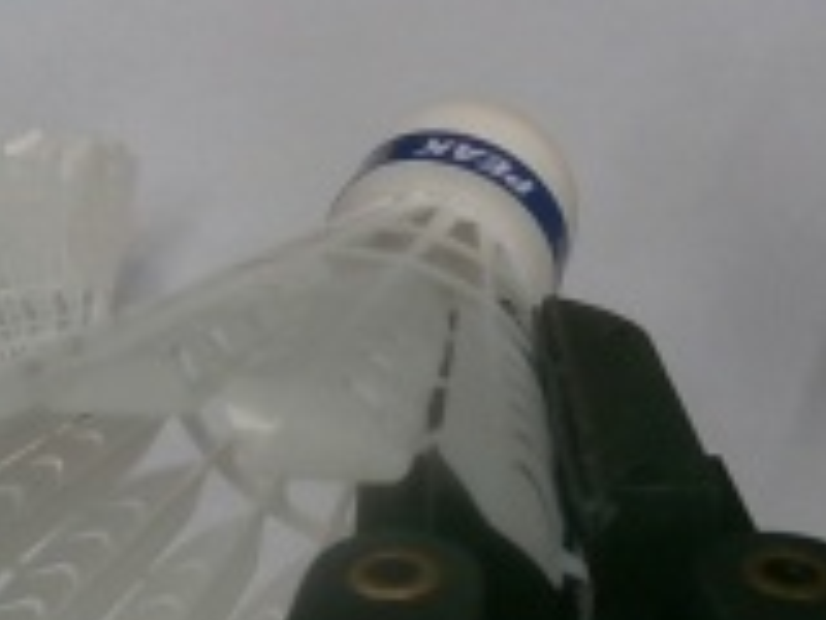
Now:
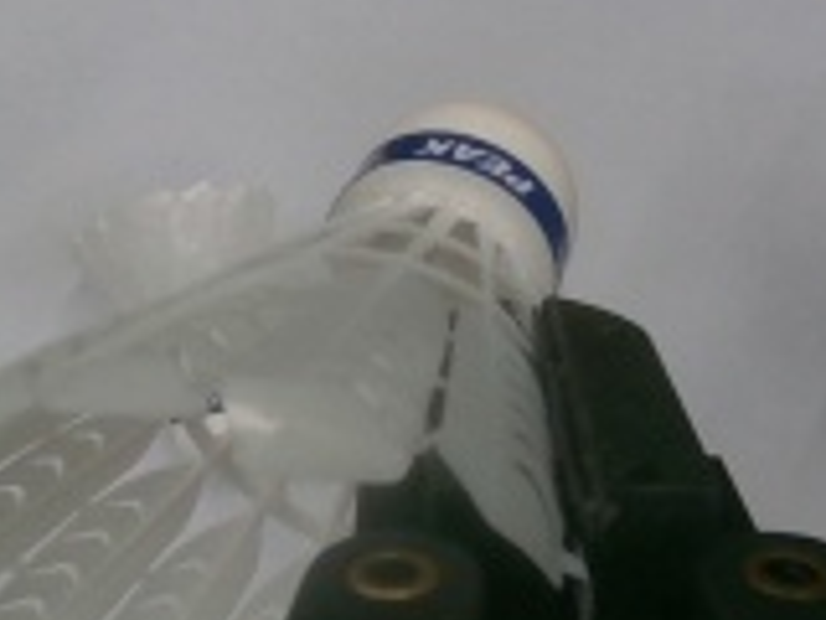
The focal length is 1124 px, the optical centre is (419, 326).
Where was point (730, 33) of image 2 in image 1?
out of view
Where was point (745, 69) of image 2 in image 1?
[703, 25]
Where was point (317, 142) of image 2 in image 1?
[202, 97]
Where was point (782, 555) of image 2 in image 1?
on the gripper
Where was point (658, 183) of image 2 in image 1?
[606, 150]
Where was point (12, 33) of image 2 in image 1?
out of view
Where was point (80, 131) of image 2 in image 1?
out of view
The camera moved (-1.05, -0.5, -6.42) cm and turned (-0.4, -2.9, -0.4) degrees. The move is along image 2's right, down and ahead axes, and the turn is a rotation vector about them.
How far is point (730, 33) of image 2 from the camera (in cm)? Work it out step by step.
In image 1: out of view, so can't triangulate
Estimated depth ≈ 47.9 cm
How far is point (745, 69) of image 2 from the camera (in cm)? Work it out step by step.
In image 1: (703, 25)
Lens distortion: small
Corrected for the turn = (703, 25) rotated by (0.4, 2.9, 0.4) degrees = (767, 14)
Parallax in y = 14 - 69 = -55 px
Pixels from centre = 14 - 326 = -312 px
Depth = (focal length × move down - pixels from centre × move ahead) / parallax = (1124 × (-0.5) - (-312) × (-6.42)) / (-55) = (-562 - 2003.04) / (-55) = -2565.04 / (-55) = 46.6 cm
